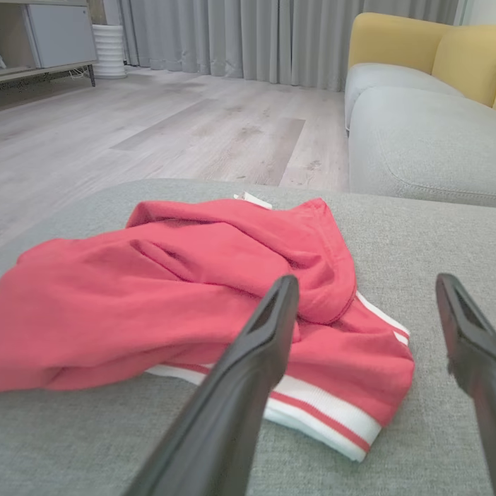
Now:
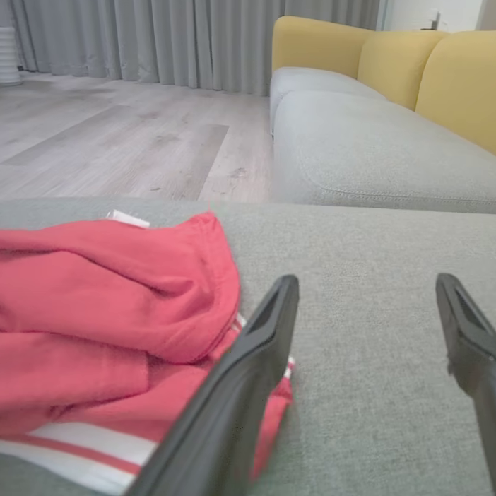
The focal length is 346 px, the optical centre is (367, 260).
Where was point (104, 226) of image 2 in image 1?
[243, 204]
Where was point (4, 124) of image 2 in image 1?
[113, 113]
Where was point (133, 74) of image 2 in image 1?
[221, 70]
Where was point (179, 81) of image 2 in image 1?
[261, 77]
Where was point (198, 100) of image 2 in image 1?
[277, 95]
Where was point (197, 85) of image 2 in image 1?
[277, 81]
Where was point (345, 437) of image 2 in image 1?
[457, 403]
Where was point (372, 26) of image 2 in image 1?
[450, 21]
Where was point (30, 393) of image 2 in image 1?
[219, 331]
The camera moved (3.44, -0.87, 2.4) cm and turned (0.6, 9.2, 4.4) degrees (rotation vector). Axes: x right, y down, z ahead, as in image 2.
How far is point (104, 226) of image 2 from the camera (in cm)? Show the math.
Match in image 1: (243, 204)
Lens distortion: too large to triangulate
Estimated depth ~ 22.1 cm
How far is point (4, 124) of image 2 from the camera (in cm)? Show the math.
Match in image 1: (113, 113)
Lens distortion: too large to triangulate
Estimated depth ~ 152.7 cm
